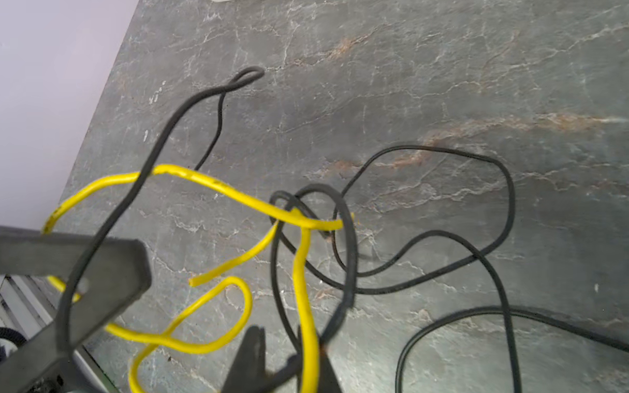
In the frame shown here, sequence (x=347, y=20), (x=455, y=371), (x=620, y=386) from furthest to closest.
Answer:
(x=347, y=20), (x=455, y=371), (x=620, y=386)

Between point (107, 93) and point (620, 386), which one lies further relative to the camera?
point (107, 93)

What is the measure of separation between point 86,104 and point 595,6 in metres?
0.65

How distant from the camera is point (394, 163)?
0.822 ft

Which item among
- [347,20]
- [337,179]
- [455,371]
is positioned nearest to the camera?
[455,371]

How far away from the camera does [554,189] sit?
8.06 inches

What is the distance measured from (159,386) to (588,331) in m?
0.31

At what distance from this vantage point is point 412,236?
23.6 cm

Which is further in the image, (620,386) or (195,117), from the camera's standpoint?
(195,117)

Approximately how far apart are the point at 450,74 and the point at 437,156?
5.6 cm

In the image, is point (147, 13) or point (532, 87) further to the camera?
point (147, 13)

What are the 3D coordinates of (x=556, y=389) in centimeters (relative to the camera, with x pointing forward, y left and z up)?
(19.2, -11.3, -8.4)

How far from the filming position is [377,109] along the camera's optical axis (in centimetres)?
26.5

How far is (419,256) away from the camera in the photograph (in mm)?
233

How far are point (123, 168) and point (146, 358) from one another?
215 millimetres

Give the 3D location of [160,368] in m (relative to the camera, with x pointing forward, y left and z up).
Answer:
(0.322, 0.140, -0.143)

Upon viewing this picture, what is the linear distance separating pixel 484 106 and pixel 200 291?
26.4 centimetres

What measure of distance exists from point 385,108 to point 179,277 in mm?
237

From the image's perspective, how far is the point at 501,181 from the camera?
0.712 ft

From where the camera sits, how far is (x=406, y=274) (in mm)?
234

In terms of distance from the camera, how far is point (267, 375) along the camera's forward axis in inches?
3.11

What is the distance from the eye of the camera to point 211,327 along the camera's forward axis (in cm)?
30.4

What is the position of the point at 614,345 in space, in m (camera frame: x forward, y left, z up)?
(0.180, -0.132, -0.060)
